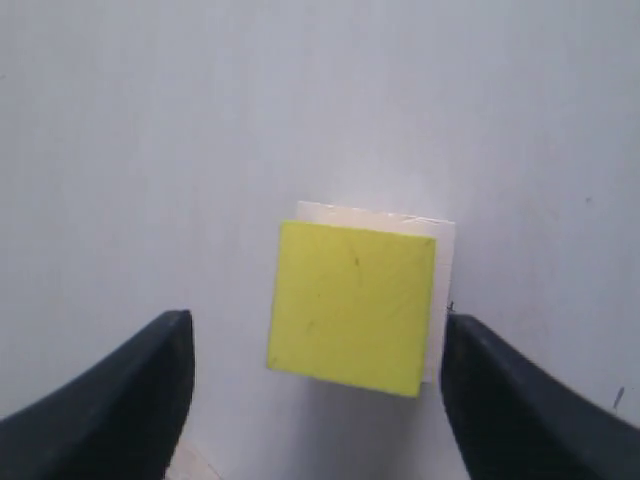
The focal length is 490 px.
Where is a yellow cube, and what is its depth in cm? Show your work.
Pixel: (352, 297)
Opposite edges: (274, 299), (428, 317)
Span in the image = √((428 − 274)² + (317 − 299)²) = 155 px
Real span ≈ 5.9 cm
Distance from the camera = focal length × real span / span in the image = 490 × 5.9 / 155 = 18.7 cm
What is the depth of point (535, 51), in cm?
30.6
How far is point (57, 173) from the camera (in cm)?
37.6
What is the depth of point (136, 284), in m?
0.358
